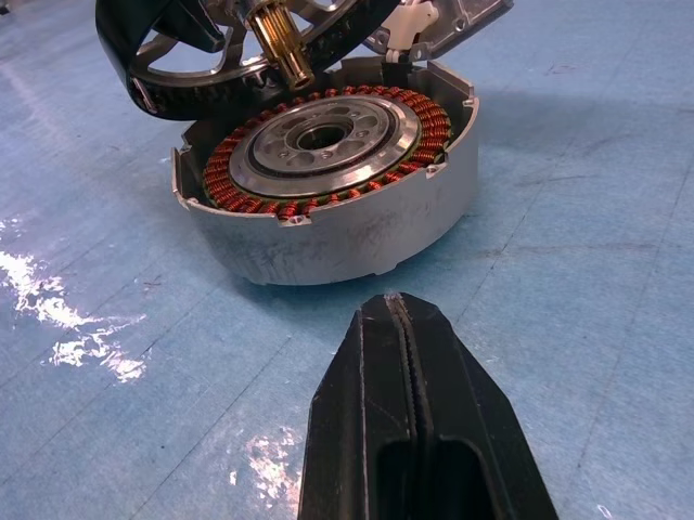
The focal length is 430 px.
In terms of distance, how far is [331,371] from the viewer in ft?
0.24

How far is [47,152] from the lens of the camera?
261mm

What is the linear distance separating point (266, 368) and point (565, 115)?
14.8cm

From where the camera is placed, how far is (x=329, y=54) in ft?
0.44

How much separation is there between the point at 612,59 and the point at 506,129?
70 mm

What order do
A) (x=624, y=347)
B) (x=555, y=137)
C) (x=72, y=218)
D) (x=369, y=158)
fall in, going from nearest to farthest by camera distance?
(x=624, y=347) < (x=369, y=158) < (x=555, y=137) < (x=72, y=218)

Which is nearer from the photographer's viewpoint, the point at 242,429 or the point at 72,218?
the point at 242,429

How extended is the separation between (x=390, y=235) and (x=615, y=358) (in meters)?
0.06

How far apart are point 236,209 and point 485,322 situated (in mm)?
74

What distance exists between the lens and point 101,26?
119 mm

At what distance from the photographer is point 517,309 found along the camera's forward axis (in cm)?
11.2

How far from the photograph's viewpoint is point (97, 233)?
0.597 feet

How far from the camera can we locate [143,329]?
0.14 meters

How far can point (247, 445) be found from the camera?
101 millimetres

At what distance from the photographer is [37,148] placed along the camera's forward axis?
26.9 cm

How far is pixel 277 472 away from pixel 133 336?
69 millimetres

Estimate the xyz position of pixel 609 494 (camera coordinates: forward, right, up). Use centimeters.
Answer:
(8.0, 5.0, -4.5)

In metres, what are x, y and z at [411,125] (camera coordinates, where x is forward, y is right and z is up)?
(0.131, 0.021, 0.041)

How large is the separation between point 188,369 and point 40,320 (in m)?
0.07

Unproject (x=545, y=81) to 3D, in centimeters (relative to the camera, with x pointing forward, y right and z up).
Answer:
(18.9, 9.0, 7.9)

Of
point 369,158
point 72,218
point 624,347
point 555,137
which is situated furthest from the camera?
point 72,218

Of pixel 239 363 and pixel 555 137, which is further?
pixel 555 137

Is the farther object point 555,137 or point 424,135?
point 555,137
